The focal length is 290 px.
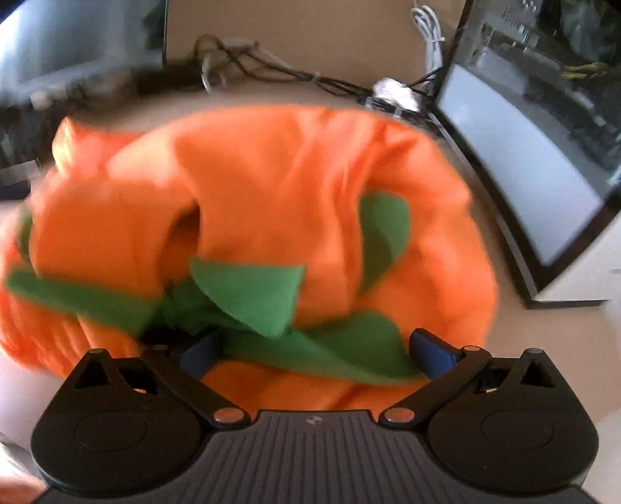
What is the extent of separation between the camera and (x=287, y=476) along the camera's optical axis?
0.038 metres

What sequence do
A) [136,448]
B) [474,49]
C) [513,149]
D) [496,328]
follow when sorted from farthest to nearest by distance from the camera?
[474,49], [513,149], [496,328], [136,448]

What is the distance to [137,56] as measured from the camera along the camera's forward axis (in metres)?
0.205

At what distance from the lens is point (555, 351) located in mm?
186

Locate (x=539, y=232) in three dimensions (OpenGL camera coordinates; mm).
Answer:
(208, 29, -209)

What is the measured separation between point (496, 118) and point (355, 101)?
223 millimetres

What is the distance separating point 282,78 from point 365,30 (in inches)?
6.32

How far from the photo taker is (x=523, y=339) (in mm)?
188

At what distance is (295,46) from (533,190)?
400 millimetres

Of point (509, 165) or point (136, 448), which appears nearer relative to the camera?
point (136, 448)

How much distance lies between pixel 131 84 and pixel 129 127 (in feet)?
0.467

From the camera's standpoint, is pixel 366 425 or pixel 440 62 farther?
pixel 440 62

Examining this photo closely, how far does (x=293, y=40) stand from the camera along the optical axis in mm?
362

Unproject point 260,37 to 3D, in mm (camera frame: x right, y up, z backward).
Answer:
(-87, 363, -353)

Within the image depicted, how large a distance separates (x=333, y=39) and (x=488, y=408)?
1.650 feet

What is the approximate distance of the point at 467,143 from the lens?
0.317 meters

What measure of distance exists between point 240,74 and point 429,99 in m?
0.306

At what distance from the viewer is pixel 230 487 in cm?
3.5

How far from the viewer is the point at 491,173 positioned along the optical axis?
0.910ft

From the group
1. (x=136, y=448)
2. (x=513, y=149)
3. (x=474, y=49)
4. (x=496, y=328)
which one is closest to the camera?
(x=136, y=448)

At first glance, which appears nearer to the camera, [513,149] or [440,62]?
[513,149]

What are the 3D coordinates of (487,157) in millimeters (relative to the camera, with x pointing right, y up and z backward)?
(204, 126, -283)

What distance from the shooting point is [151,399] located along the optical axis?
0.055 meters
